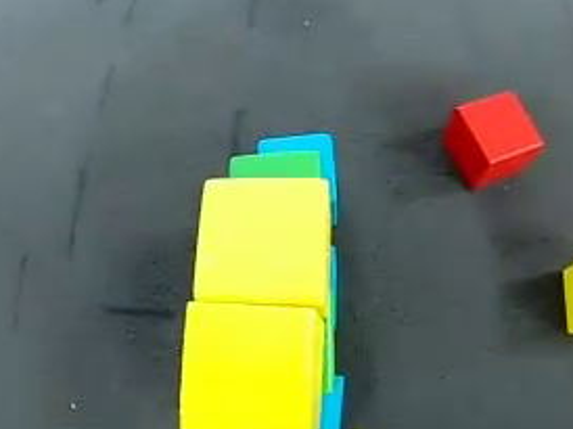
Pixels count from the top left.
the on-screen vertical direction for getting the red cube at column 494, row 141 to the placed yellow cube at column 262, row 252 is down
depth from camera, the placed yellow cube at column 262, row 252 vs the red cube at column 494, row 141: closer
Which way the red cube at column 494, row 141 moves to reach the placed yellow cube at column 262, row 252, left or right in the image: left.
